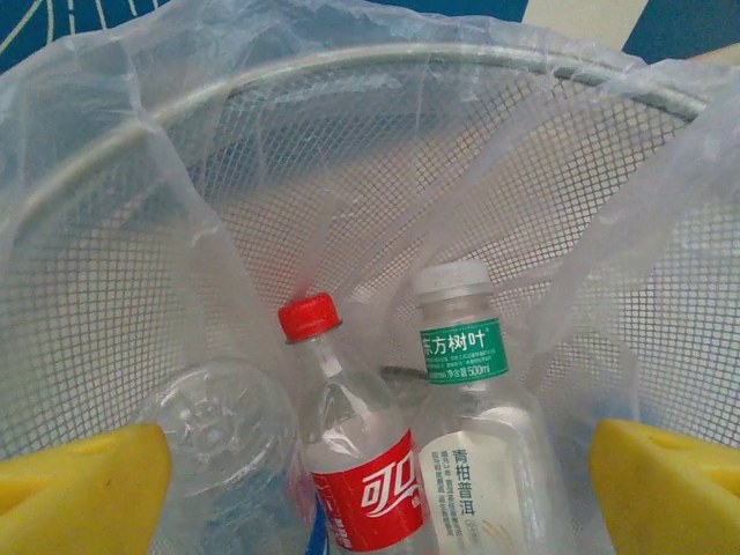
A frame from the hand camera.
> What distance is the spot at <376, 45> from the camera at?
14.2 centimeters
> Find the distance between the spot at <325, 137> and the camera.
16.5 centimeters
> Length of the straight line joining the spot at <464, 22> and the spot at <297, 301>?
14.5 centimeters
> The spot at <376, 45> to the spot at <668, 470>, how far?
13.3 centimeters
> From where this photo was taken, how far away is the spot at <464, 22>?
14.6 centimeters
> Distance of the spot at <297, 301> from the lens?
23.2 centimeters
